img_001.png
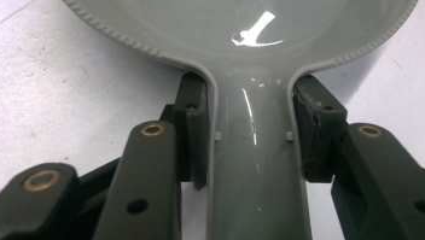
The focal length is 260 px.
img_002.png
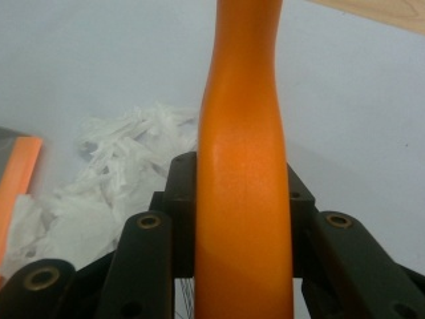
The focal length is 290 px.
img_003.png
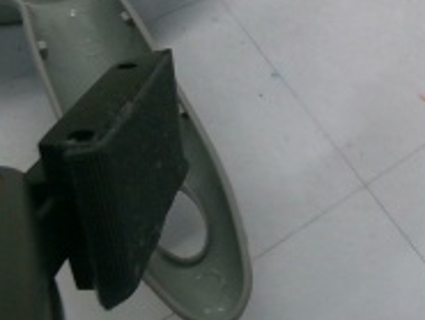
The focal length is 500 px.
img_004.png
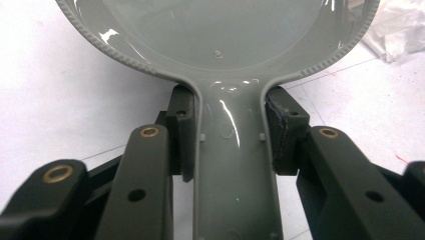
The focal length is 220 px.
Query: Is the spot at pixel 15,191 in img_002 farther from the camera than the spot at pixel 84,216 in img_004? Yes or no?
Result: yes
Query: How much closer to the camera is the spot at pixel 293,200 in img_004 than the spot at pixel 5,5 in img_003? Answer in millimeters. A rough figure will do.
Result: 31
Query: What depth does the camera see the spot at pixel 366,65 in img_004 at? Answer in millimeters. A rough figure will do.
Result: 185
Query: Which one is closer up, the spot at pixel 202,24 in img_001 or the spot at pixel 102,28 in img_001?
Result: spot at pixel 102,28 in img_001
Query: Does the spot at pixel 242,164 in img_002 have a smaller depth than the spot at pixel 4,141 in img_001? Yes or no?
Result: yes
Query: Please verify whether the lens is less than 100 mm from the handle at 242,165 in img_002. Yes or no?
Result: yes
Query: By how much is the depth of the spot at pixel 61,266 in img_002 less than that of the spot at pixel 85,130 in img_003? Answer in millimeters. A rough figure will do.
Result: 24
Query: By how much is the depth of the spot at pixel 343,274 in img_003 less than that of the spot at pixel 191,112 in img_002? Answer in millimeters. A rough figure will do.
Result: 69
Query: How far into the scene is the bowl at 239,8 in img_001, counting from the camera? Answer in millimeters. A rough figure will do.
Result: 125
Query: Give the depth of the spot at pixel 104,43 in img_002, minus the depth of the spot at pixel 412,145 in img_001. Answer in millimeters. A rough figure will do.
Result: 144
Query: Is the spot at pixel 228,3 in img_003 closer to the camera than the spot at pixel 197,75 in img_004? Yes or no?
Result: no
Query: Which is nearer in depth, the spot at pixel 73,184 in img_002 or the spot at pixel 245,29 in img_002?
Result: spot at pixel 245,29 in img_002
